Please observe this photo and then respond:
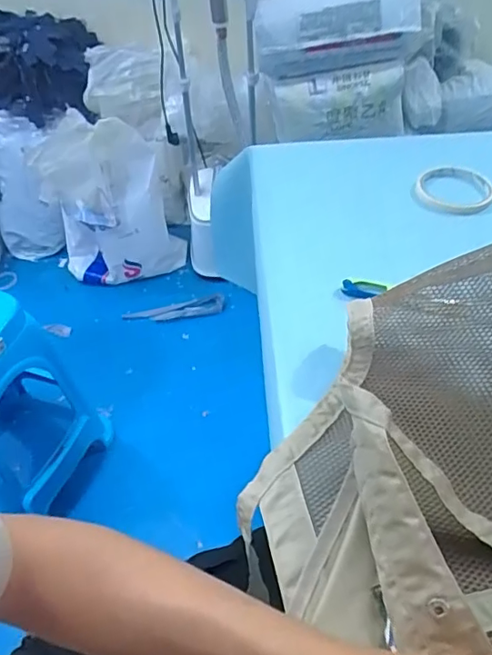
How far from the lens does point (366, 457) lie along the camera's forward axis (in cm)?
33.1

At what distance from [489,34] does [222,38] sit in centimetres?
86.6

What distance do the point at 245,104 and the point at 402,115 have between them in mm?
447

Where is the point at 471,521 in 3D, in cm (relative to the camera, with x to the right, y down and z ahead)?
(14.3, 12.3, 33.5)

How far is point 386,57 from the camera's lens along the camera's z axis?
4.374ft

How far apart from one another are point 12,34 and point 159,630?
184.2cm

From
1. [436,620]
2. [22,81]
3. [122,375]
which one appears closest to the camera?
[436,620]

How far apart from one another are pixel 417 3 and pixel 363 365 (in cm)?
119.7

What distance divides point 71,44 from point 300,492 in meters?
1.796

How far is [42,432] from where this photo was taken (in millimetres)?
1345

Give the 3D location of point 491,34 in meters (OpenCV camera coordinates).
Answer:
(0.737, -0.879, 1.600)

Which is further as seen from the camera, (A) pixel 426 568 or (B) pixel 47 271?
(B) pixel 47 271

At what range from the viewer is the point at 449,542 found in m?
0.337

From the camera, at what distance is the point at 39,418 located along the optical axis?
1362 mm

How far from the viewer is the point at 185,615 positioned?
28.5 centimetres

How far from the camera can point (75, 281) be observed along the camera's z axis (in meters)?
1.756

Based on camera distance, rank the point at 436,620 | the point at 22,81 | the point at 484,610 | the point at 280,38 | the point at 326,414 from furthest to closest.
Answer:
the point at 22,81 → the point at 280,38 → the point at 326,414 → the point at 484,610 → the point at 436,620

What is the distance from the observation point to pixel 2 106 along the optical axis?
5.619 feet

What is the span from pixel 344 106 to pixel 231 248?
483 millimetres

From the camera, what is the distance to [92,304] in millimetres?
1660

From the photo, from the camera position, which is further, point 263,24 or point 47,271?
point 47,271

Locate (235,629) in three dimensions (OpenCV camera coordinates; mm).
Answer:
(-6, 161, 279)

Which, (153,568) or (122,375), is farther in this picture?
(122,375)
